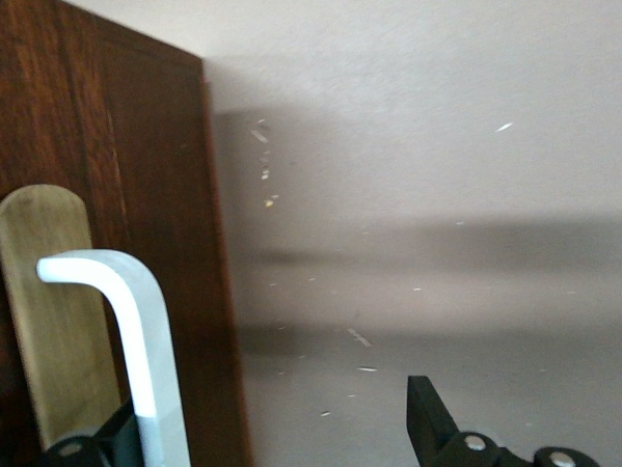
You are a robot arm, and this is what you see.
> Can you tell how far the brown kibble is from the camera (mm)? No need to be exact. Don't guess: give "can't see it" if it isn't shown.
can't see it
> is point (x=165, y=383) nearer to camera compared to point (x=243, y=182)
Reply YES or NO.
YES
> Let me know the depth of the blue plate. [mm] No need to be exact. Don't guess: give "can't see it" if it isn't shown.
can't see it
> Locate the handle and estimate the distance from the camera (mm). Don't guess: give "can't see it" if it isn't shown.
(x=145, y=349), 120 mm
